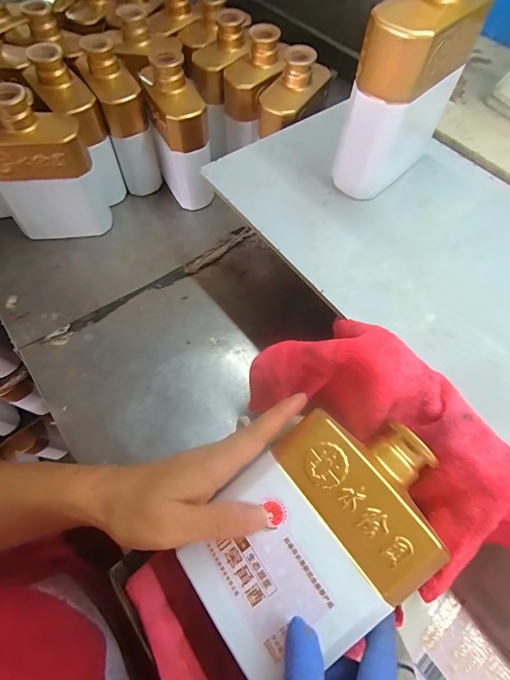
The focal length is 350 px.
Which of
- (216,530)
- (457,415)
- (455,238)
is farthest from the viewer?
(455,238)

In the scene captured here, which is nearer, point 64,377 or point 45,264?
point 64,377

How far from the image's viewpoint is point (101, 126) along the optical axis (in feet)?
1.367

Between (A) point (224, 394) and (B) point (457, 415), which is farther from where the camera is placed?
(A) point (224, 394)

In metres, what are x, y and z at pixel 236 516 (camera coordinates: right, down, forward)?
(-0.011, 0.102, 0.204)

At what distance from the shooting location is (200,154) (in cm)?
43.7

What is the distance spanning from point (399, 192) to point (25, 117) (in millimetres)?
387

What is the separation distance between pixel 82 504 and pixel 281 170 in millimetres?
341

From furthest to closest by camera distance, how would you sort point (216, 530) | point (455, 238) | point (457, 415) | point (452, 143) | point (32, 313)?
1. point (32, 313)
2. point (452, 143)
3. point (455, 238)
4. point (457, 415)
5. point (216, 530)

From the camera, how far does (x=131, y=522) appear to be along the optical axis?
0.207m

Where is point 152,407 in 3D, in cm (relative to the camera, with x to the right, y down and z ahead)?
(-10.6, 7.0, 36.4)

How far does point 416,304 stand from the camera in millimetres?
292

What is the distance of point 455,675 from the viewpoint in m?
0.277

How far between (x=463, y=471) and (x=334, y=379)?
0.321 ft

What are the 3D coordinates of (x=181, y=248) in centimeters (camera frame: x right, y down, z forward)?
(-10.0, -12.4, 47.5)

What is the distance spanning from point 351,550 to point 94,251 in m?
0.446

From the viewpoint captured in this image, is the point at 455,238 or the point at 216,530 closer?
the point at 216,530

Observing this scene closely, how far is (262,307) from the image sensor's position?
1.473 feet

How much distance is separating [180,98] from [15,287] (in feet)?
0.992

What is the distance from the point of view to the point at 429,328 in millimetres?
283

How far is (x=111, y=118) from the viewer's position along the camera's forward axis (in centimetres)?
41.9

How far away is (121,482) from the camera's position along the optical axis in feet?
0.761

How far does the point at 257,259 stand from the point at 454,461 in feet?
1.075
